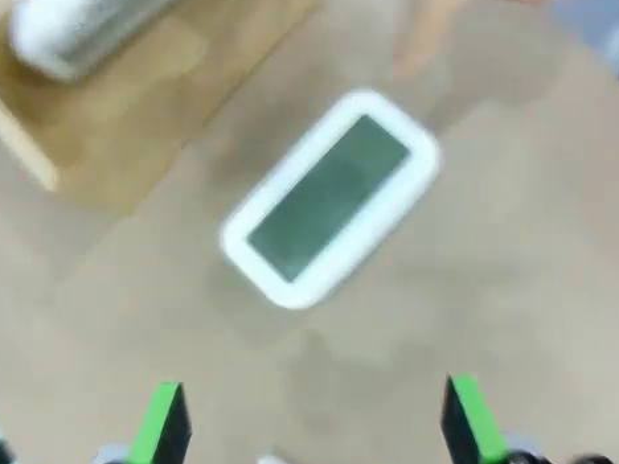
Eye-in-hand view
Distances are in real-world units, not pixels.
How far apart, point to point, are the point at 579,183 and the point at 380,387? The vector from the point at 579,183 to the point at 380,387 has a length of 199 millimetres.
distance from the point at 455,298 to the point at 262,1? The direct distance between the point at 455,298 and the point at 262,1 works out to 234 millimetres.
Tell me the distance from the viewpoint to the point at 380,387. The point at 380,387 lies at roughly 305 millimetres from the camera.
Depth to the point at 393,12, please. The range from the camera to the point at 393,12 is 343 millimetres.
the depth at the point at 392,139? In camera coordinates, the point at 392,139 has a depth of 281 millimetres.
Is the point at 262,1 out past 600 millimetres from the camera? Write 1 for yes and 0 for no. 0
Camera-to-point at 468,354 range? The scene depth at the point at 468,354 is 298 millimetres.
